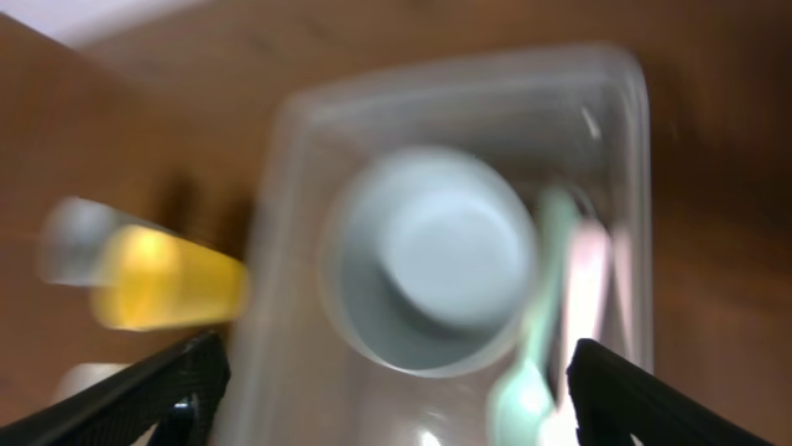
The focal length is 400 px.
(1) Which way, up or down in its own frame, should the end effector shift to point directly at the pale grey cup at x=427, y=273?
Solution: down
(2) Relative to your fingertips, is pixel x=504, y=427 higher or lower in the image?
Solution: lower
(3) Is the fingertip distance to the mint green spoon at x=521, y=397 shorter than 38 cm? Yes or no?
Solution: yes
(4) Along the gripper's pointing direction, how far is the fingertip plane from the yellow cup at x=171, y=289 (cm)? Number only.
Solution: 17.6
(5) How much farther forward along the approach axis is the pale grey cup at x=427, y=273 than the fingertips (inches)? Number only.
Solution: 6.5
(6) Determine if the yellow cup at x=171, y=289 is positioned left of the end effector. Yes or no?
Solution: yes
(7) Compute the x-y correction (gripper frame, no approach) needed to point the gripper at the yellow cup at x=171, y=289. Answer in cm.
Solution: left: 16.6; down: 9.8
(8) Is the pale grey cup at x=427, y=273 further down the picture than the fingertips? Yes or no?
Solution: no
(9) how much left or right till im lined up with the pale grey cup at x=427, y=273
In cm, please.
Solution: right: 2.3
